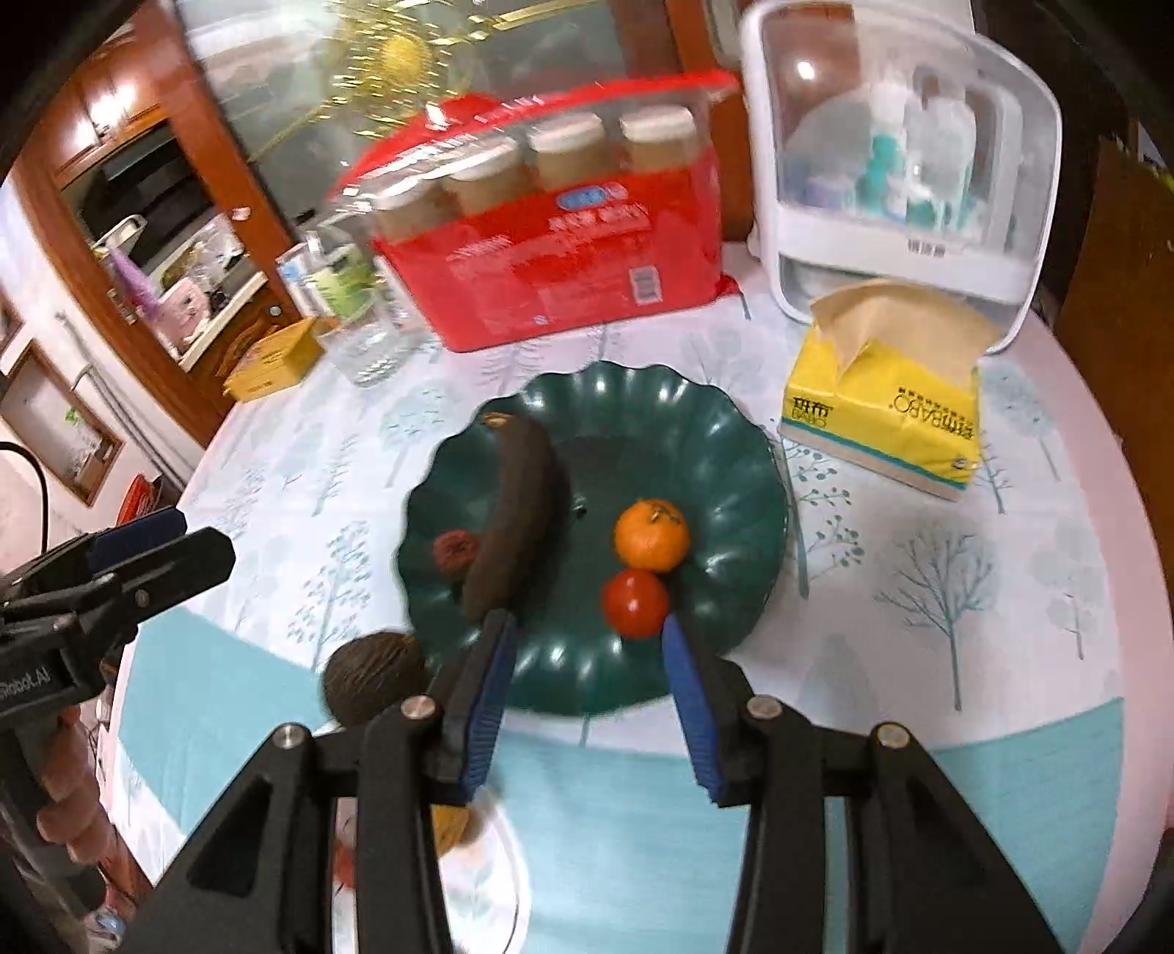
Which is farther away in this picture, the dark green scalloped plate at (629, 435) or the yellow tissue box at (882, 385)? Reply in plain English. The dark green scalloped plate, by depth.
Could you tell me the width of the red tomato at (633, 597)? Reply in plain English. Probably around 35 mm.
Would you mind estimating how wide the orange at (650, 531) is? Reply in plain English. Close to 41 mm.
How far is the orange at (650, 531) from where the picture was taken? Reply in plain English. 229 mm.
